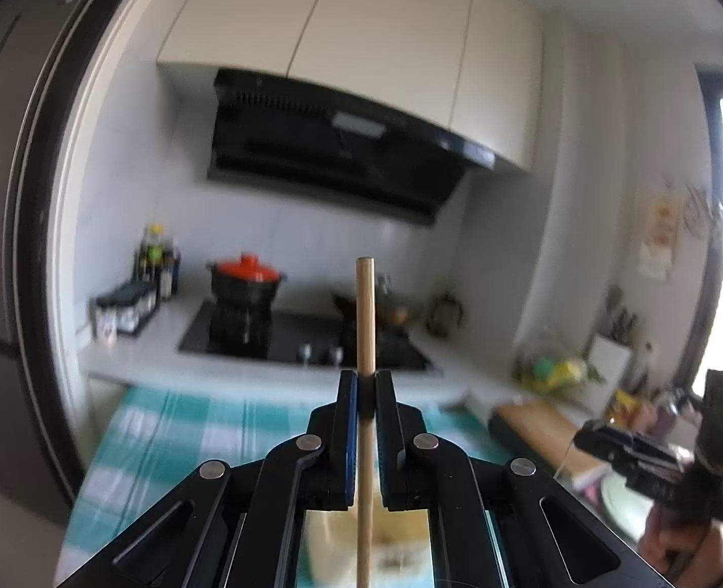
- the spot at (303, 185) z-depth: 40.5in
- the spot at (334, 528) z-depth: 11.3in
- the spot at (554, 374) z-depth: 32.6in
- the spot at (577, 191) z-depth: 35.9in
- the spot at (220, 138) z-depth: 32.9in
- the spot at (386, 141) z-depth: 37.6in
